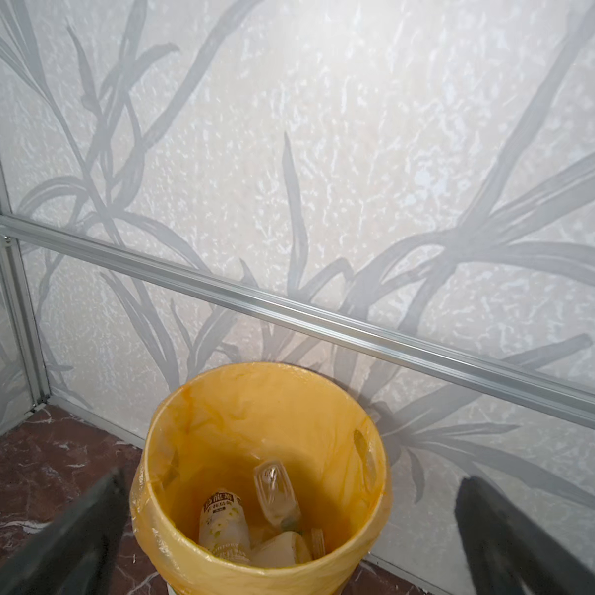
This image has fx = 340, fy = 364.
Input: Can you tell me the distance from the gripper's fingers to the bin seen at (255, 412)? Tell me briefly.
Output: Estimated at 438 millimeters.
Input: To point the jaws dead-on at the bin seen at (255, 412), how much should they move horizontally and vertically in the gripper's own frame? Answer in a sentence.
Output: It's 44 millimeters left and 289 millimeters down in the gripper's frame.
